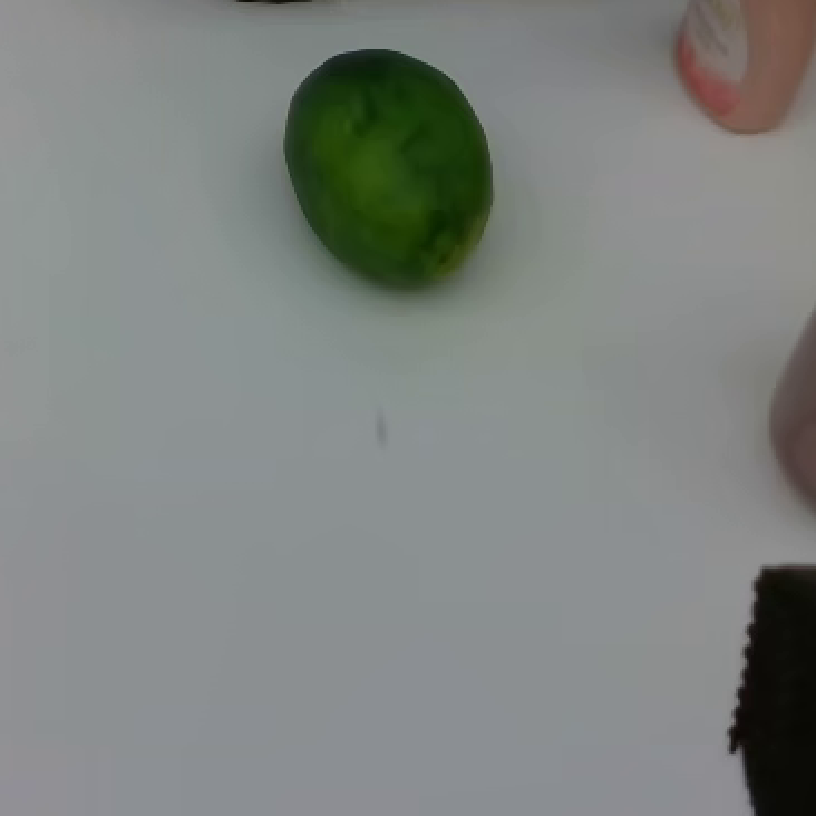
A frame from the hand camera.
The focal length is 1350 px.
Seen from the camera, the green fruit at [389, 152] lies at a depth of 42.2 centimetres.
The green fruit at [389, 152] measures 6.6 centimetres across.
